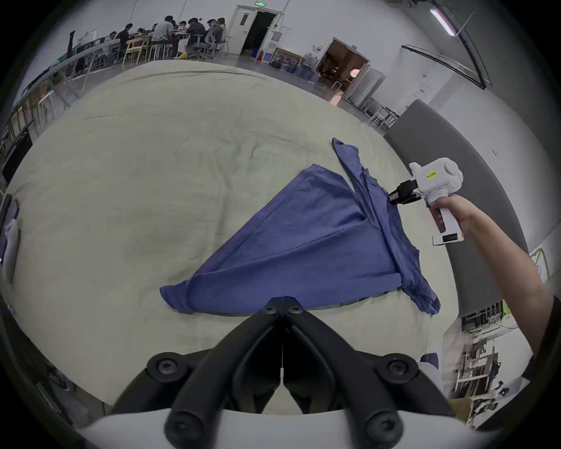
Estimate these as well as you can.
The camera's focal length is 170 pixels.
(1) How far back is the spot at (358, 150) relative to the spot at (320, 250), as seen by the camera in centimetres? Number only.
Solution: 34.2
(2) How far does the camera sit from the spot at (329, 310) in centimetres? Number only.
Solution: 22.8
(3) Checking: how far is the spot at (326, 90) from my camera right now in centimetres? Number only.
Solution: 449.6
(4) Compute the depth of the spot at (319, 230) in camera coordinates. Report lengths in centimetres. Number only.
Solution: 29.3
